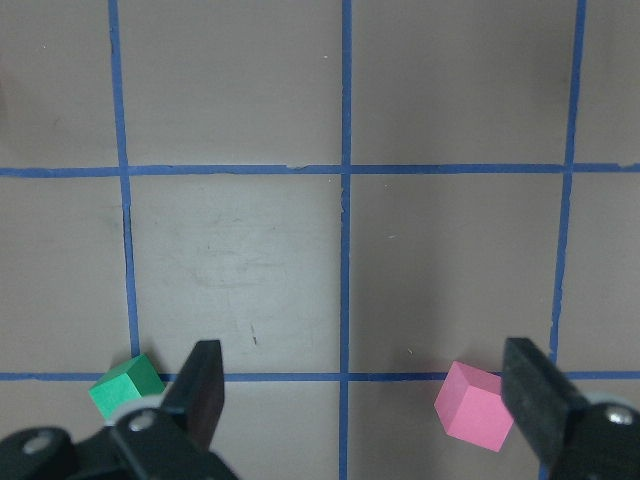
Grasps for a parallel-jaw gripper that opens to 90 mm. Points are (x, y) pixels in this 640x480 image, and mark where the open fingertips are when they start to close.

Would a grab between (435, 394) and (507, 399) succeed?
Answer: Yes

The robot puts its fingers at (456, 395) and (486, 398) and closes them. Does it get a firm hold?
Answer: No

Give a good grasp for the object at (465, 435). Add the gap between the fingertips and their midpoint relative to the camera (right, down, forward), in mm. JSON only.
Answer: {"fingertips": [[437, 394], [511, 413]], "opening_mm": 86, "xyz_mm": [159, 181, 509]}

